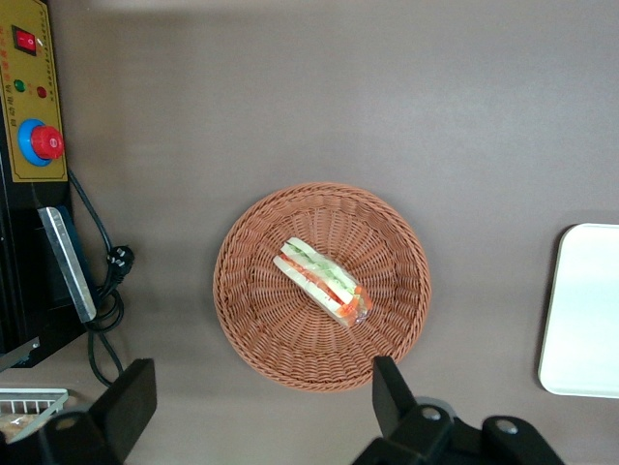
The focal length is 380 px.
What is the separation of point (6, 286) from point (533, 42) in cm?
73.5

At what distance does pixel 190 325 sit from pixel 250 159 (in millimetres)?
271

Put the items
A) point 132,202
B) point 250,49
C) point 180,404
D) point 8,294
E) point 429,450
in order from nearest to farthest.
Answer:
point 429,450
point 8,294
point 250,49
point 132,202
point 180,404

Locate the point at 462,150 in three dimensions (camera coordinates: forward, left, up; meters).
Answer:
(0.527, -0.212, 0.122)

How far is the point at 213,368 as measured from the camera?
591 millimetres

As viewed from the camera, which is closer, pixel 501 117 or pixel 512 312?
pixel 501 117

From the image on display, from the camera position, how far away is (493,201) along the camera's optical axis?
21.12 inches

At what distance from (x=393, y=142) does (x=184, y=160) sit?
11.81 inches

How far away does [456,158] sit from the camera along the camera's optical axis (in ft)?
1.735

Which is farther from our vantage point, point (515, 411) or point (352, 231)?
point (515, 411)

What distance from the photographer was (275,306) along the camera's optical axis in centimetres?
55.4

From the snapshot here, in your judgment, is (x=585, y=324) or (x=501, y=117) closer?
(x=501, y=117)

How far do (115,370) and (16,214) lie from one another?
0.941ft

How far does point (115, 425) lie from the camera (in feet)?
0.378

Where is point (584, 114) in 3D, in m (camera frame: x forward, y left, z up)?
(0.515, -0.376, 0.169)

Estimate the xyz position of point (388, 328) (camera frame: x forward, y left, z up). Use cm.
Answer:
(54.3, -11.0, -13.2)

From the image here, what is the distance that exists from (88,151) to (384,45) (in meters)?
0.447

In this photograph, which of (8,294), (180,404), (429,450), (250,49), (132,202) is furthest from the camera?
(180,404)

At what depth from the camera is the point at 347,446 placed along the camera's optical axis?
23.81 inches

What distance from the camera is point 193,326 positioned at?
580mm

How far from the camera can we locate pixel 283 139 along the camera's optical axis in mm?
532

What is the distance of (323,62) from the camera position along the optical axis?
20.26 inches

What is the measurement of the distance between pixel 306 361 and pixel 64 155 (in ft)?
1.499
